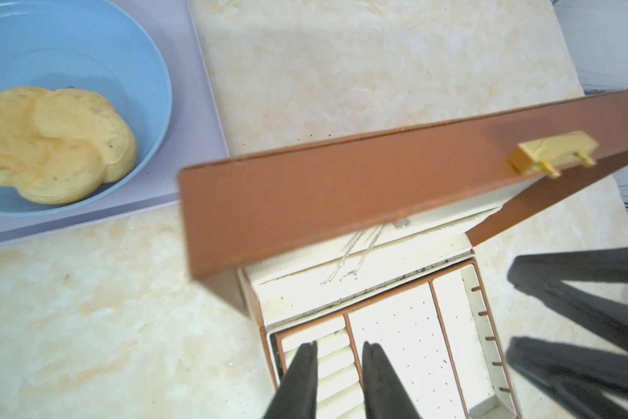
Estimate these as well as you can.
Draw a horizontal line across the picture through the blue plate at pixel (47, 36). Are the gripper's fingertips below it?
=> Yes.
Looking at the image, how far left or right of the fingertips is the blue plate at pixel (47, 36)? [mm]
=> For the blue plate at pixel (47, 36): 251 millimetres left.
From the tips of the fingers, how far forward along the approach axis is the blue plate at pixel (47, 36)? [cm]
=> 20.1 centimetres.
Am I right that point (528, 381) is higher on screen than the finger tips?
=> No.
